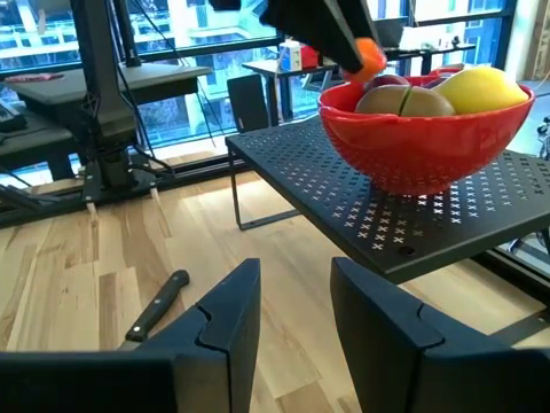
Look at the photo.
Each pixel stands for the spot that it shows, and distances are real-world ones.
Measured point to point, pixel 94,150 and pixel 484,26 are 490 cm apart.
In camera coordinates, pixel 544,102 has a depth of 375 cm.
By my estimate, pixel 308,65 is 228 cm from the camera.
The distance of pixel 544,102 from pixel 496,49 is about 104 cm.
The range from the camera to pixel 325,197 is 30 cm.
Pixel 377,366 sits 7 cm from the camera.
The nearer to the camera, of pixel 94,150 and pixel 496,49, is pixel 94,150.
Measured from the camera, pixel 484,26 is 423 cm away.
